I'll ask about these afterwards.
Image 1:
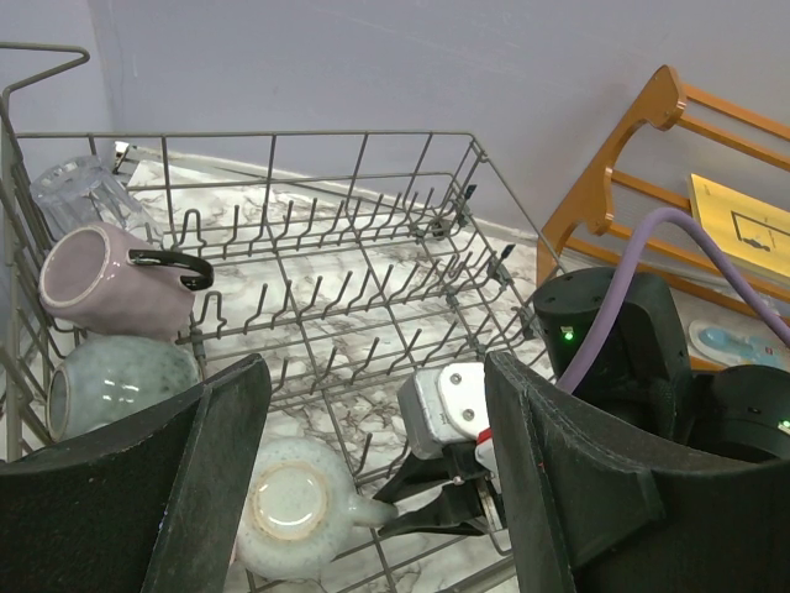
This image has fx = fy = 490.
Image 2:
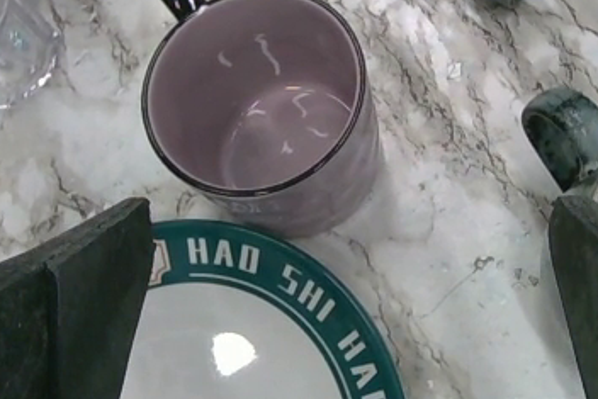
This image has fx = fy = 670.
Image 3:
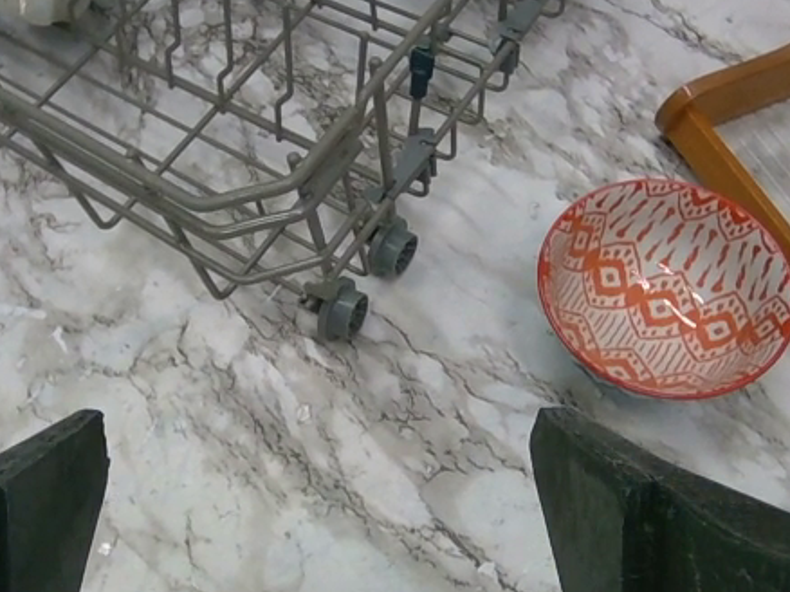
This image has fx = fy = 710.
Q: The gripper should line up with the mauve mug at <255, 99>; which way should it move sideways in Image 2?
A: Left.
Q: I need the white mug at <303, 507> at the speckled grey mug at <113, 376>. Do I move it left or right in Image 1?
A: Left.
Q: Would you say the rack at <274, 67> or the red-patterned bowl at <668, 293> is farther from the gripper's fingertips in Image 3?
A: The rack.
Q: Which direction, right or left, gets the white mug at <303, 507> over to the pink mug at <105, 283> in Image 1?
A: Left.
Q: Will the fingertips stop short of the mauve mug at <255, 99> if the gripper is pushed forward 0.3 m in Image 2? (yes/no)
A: No.
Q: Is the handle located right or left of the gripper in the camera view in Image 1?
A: Left.
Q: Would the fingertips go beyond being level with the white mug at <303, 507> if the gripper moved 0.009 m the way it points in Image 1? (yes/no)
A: No.
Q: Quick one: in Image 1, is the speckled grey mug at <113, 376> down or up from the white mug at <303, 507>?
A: Up.
